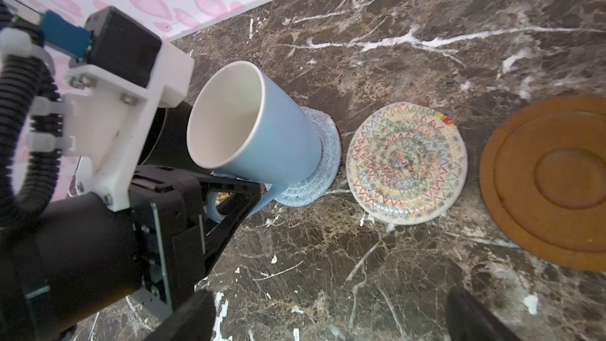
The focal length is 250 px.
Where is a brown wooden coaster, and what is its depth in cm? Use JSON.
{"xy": [587, 165], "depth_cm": 16.7}
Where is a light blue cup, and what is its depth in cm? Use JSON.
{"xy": [253, 138], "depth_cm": 17.3}
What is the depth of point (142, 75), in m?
0.133
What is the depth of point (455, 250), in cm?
19.6
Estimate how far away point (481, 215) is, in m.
0.194
